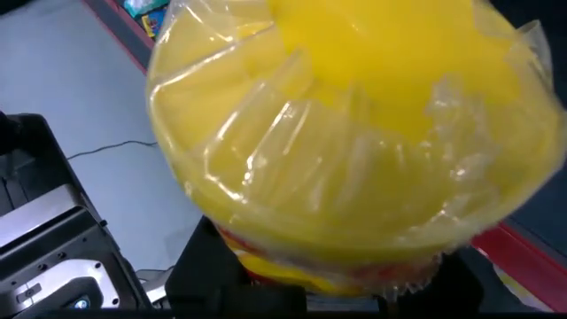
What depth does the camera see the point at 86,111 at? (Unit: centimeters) 165.8 centimeters.
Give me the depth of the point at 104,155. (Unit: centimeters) 150.7 centimeters.
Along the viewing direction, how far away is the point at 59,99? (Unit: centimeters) 170.9 centimeters.
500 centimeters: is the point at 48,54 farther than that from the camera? No.
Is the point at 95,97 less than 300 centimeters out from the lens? Yes.
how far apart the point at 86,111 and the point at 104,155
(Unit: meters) 0.357 meters.
